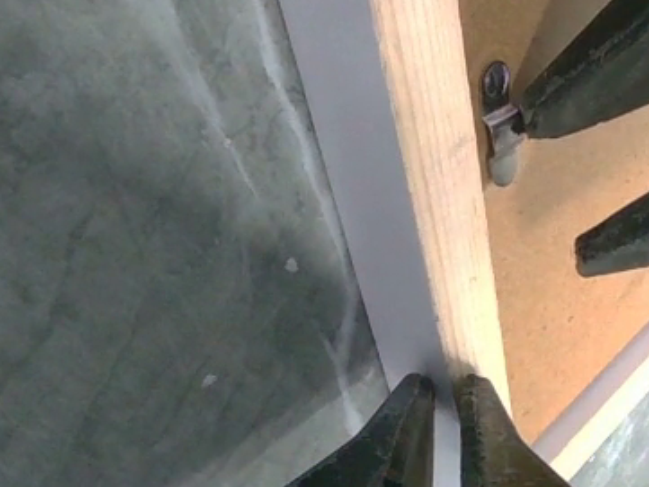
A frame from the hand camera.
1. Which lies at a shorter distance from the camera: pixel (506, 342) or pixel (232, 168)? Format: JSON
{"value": "pixel (232, 168)"}
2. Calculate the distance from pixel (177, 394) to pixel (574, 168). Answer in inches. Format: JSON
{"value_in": 3.7}
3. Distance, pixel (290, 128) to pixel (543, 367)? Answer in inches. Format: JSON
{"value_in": 3.7}
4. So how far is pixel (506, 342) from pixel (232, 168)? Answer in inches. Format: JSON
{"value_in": 3.0}
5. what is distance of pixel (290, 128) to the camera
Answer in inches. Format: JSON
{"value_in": 4.9}
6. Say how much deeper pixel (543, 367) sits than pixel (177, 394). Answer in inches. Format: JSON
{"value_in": 2.1}
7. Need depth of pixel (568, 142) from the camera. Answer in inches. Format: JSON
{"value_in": 6.2}
